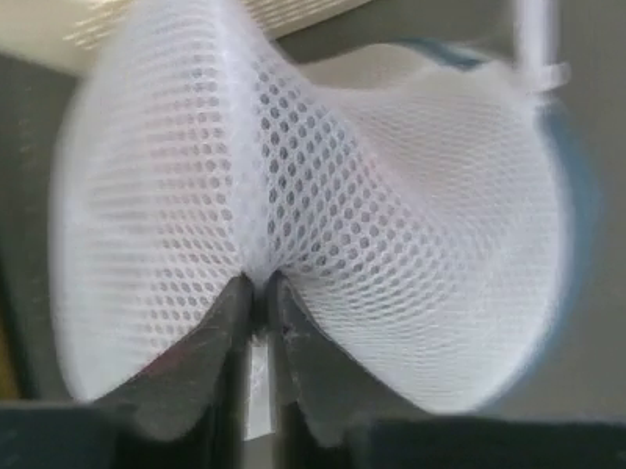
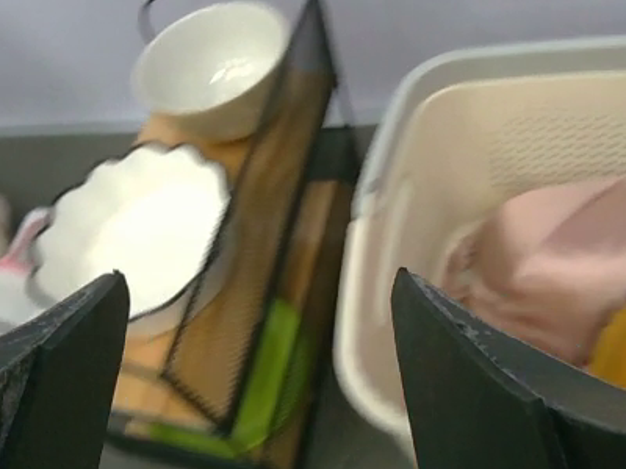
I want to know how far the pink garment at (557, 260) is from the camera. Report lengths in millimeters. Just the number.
420

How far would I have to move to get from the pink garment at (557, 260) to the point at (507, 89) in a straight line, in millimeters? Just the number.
121

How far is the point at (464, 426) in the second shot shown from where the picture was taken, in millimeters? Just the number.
98

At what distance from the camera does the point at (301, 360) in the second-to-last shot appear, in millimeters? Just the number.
93

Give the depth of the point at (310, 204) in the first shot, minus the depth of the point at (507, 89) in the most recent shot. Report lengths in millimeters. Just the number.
-279

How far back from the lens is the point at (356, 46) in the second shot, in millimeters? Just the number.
630

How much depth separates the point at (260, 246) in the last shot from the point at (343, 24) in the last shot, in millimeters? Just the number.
219

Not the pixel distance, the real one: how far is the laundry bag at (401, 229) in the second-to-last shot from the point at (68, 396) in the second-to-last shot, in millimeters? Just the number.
303

